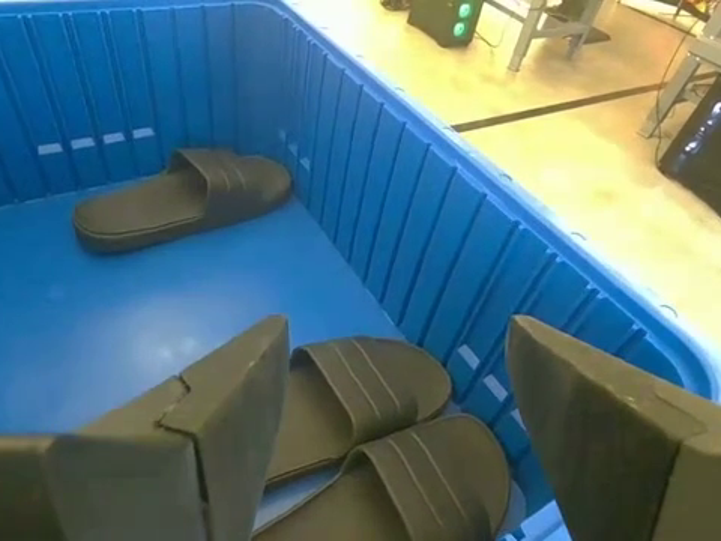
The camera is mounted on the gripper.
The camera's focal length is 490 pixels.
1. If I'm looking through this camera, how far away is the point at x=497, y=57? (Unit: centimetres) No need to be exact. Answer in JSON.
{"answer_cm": 336}
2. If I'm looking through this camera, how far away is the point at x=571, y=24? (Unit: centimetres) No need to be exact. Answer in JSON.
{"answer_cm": 340}
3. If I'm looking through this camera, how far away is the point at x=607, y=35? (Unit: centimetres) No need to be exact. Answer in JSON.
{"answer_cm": 402}
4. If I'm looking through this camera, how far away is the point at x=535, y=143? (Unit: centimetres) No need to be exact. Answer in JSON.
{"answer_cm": 260}
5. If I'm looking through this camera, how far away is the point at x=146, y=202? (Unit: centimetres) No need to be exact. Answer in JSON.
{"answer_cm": 51}
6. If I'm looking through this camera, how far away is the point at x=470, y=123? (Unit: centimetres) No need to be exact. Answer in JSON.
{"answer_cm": 264}
